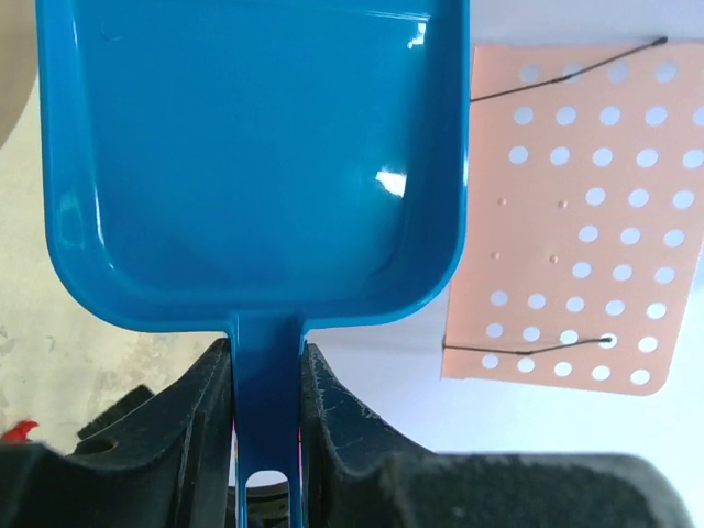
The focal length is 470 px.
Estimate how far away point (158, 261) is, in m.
0.143
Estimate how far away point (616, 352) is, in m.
0.555
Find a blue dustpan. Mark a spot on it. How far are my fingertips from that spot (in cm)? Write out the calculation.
Where the fingertips would meet: at (266, 346), depth ≈ 14.8 cm
Blue dustpan: at (254, 121), depth ≈ 14.3 cm
Ahead = object depth − fingertip depth = 14.3 − 14.8 = -0.5 cm
Right of the fingertips ≈ -0.3 cm
Down from the fingertips ≈ -6.9 cm
Straight-line distance = √(ahead² + right² + down²) = √((-0.5)² + (-0.3)² + (-6.9)²) = 6.9 cm
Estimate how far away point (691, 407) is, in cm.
69.1
